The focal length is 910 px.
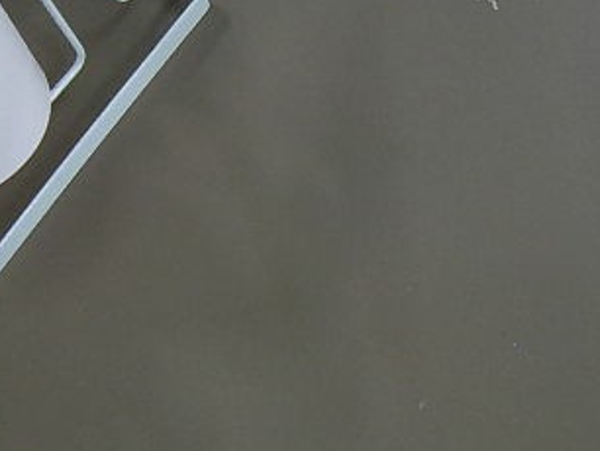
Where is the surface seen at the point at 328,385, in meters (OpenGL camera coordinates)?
(0.012, -0.065, -0.368)

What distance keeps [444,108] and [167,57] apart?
12.4 centimetres

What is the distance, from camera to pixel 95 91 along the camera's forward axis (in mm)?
408

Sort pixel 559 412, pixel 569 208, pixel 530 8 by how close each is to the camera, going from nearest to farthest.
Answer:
pixel 559 412, pixel 569 208, pixel 530 8

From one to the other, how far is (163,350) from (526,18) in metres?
0.218

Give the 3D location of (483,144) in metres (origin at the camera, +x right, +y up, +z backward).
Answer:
(0.080, 0.036, -0.397)

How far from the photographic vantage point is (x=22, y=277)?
0.386 meters

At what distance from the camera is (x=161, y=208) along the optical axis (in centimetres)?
39.3

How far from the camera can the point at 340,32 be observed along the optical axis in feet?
1.360

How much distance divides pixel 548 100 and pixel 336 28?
10.0cm

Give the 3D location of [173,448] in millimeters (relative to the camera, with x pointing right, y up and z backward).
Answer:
(-50, -88, -363)

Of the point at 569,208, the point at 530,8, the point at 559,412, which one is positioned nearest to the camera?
the point at 559,412

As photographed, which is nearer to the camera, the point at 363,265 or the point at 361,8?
the point at 363,265

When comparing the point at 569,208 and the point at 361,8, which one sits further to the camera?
the point at 361,8

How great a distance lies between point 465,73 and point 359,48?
49mm

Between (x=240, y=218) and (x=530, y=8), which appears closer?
(x=240, y=218)

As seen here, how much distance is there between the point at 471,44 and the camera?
411 millimetres

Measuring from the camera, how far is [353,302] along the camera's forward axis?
0.378 metres

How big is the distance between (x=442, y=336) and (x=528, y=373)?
39 mm

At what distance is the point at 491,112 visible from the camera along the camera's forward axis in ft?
1.315

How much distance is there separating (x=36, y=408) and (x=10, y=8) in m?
0.176

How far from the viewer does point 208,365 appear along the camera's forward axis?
37.2cm

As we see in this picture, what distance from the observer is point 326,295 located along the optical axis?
1.244 ft
